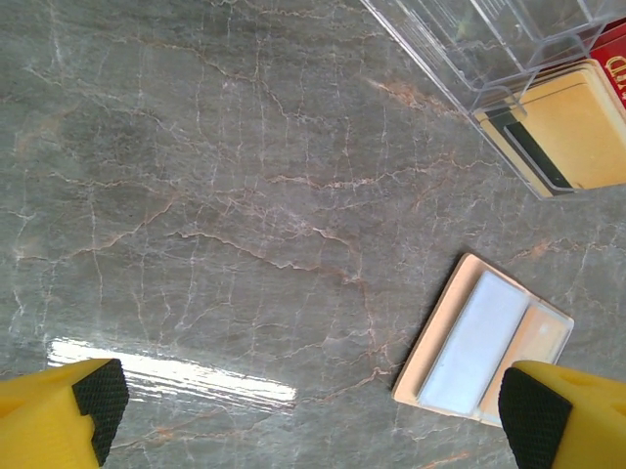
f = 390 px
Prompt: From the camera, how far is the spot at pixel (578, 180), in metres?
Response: 0.236 m

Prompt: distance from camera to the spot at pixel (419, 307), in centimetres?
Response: 24.0 cm

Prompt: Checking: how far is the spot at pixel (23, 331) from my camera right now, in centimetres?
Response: 15.1 cm

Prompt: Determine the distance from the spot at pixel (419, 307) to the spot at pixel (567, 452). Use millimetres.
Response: 169 mm

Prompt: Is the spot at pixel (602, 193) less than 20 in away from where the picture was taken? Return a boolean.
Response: True

